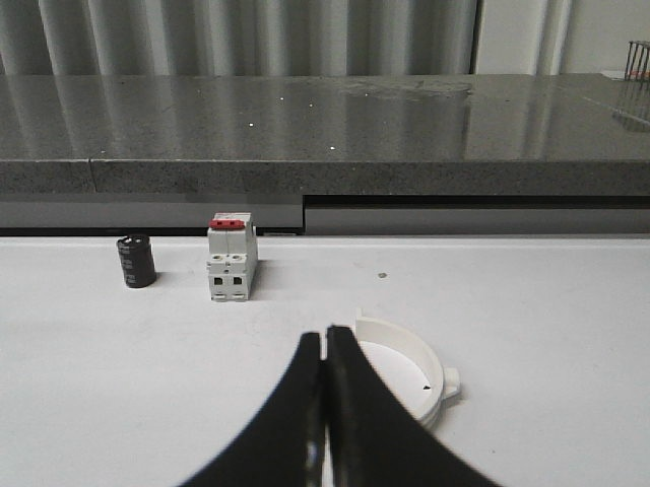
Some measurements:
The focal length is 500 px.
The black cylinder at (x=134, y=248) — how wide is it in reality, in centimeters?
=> Roughly 2.8 centimeters
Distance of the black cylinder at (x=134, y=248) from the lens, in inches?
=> Roughly 18.7 inches
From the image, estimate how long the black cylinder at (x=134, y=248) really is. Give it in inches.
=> Roughly 2.0 inches
